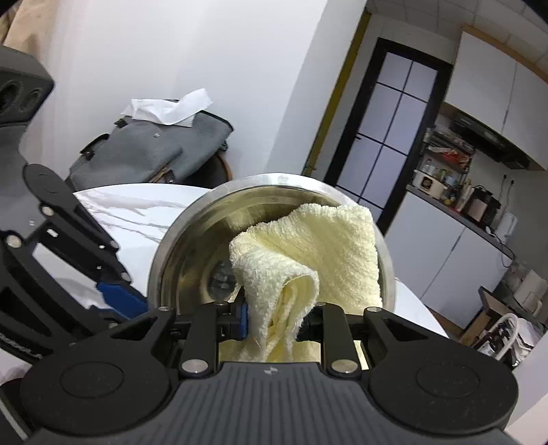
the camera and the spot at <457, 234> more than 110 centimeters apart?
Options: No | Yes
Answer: Yes
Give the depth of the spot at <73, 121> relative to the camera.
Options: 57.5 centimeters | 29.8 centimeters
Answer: 57.5 centimeters
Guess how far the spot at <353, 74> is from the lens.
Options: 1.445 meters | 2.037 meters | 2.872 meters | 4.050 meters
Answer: 2.037 meters
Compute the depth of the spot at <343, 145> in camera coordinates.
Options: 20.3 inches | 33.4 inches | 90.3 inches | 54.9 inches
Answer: 90.3 inches
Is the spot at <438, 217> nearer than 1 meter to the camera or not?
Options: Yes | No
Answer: No
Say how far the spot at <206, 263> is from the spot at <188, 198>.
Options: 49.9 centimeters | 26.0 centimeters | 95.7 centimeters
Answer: 26.0 centimeters
